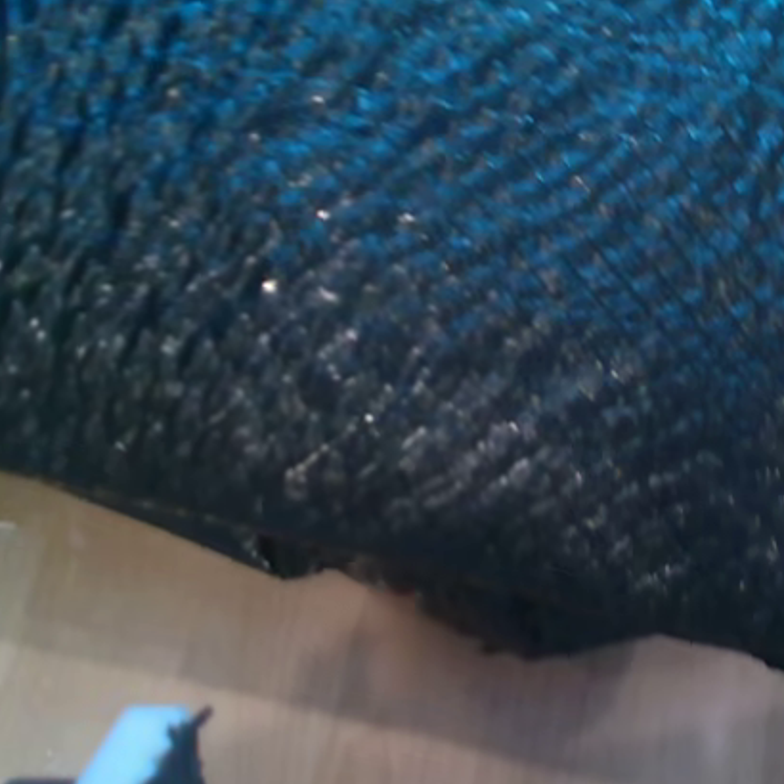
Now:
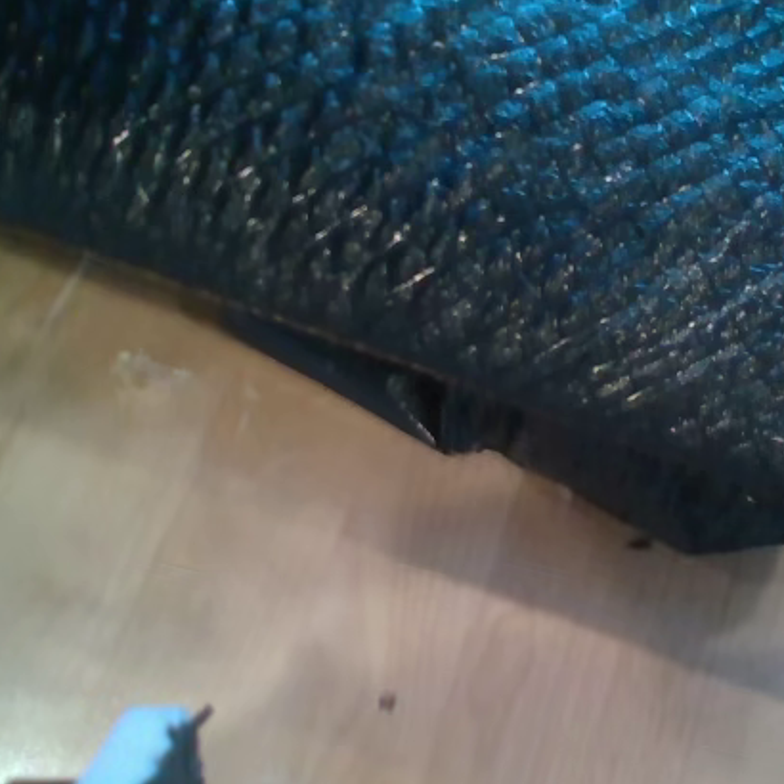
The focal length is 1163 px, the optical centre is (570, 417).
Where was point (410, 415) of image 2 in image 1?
[243, 544]
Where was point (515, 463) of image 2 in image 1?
[356, 580]
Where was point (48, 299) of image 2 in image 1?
out of view
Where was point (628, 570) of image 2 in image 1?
[481, 676]
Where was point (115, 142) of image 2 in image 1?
out of view
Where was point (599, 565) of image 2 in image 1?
[451, 674]
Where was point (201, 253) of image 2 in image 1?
out of view
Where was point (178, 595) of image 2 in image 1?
[13, 757]
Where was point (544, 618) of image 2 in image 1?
[397, 736]
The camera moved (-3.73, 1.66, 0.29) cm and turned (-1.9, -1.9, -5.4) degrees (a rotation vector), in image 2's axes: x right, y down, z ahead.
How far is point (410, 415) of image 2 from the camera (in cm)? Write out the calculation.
Same point in image 1: (243, 544)
Lens distortion: small
Without the rotation = (243, 544) rotated by (1.9, 1.9, 5.4) degrees = (276, 475)
Disparity in x = 276 − 410 = -134 px
Pixels from centre = 276 − 570 = -294 px
Depth = (focal length × move right − pixels from centre × move ahead) ÷ disparity = (1163 × (-3.73) − (-294) × 0.29) ÷ (-134) = (-4337.99 − (-85.26)) ÷ (-134) = -4252.73 ÷ (-134) = 31.7 cm
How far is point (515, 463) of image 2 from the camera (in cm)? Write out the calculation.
Same point in image 1: (356, 580)
Lens distortion: small
Without the rotation = (356, 580) rotated by (1.9, 1.9, 5.4) degrees = (384, 521)
Disparity in x = 384 − 515 = -131 px
Pixels from centre = 384 − 570 = -186 px
Depth = (focal length × move right − pixels from centre × move ahead) ÷ disparity = (1163 × (-3.73) − (-186) × 0.29) ÷ (-131) = (-4337.99 − (-53.94)) ÷ (-131) = -4284.05 ÷ (-131) = 32.7 cm
